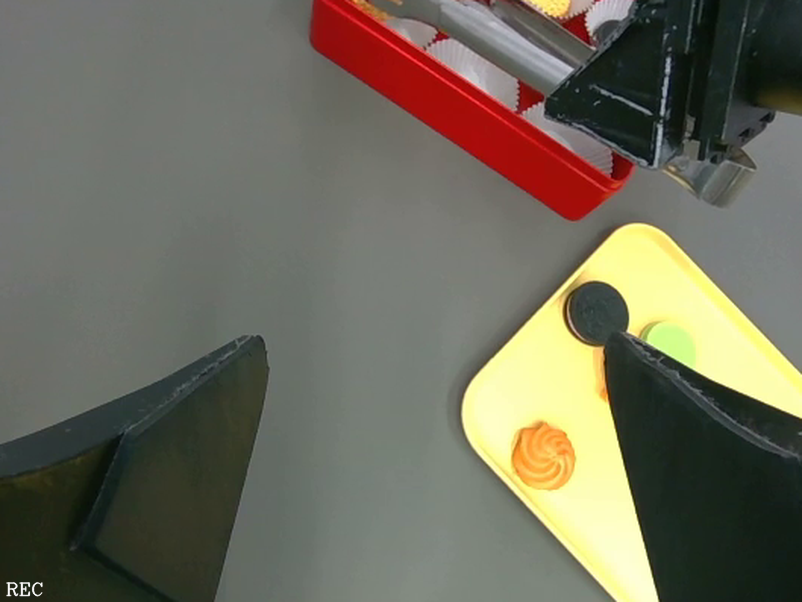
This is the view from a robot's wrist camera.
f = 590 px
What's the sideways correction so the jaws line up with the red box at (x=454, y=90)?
0.012 meters right

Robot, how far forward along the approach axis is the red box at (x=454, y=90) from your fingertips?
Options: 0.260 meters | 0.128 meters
0.260 meters

